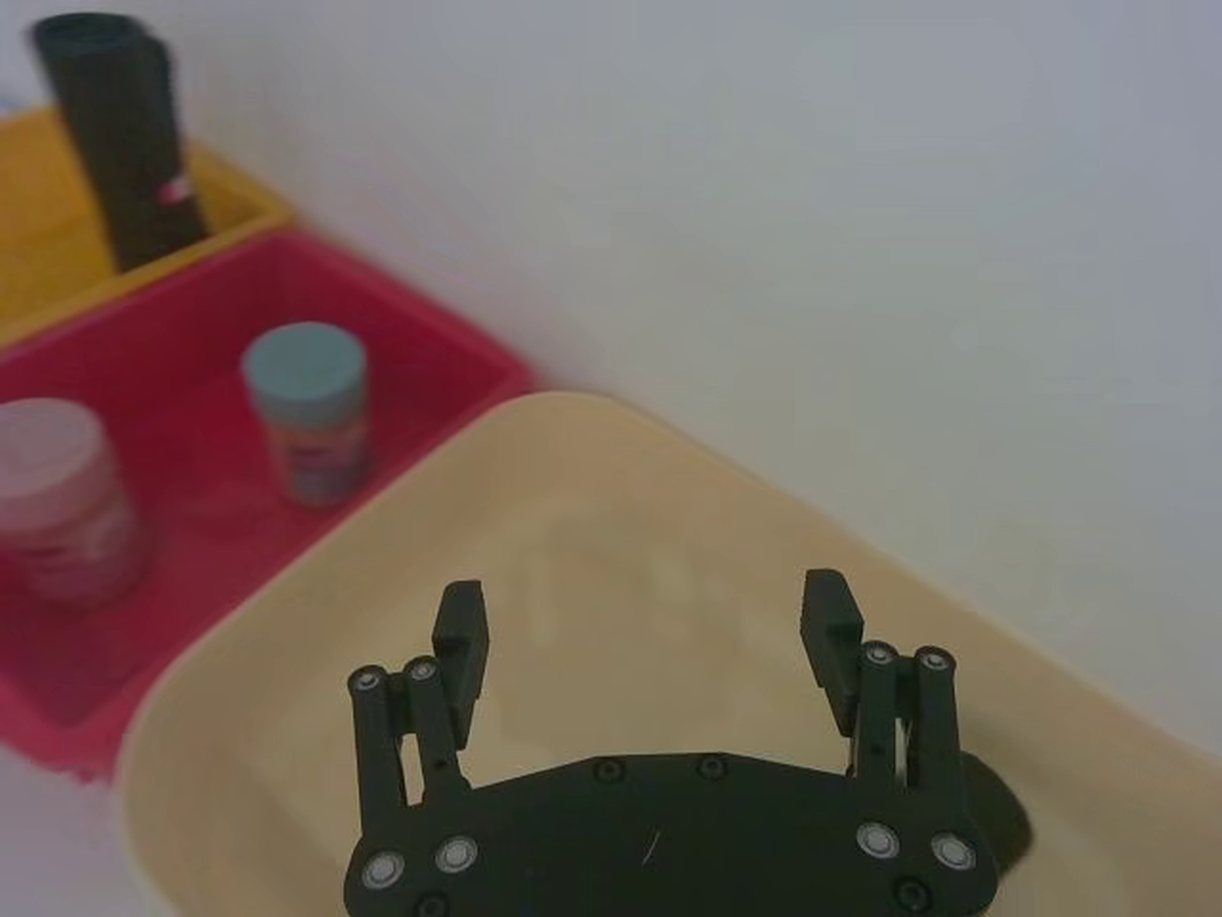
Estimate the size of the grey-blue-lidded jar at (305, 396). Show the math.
Actual size ≈ 8.6 cm
Opposite edges: (302, 323), (310, 504)
Size in the image = √((310 - 302)² + (504 - 323)²) = 181 px
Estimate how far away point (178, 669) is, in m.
0.23
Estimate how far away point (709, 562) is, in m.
0.36
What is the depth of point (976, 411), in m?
0.27
